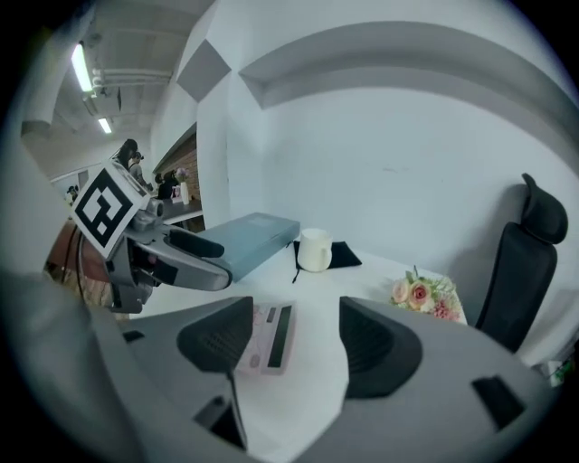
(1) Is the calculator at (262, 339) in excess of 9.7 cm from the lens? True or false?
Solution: true
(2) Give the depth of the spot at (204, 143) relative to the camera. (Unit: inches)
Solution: That's 23.6 in.
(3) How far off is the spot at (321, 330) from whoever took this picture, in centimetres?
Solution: Somewhere near 20.8 cm.
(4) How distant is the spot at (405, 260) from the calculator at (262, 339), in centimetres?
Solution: Straight line: 50.8 cm.
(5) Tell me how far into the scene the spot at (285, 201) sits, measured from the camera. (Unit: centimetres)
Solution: Somewhere near 63.9 cm.
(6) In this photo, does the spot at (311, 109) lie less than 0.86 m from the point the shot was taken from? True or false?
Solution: true
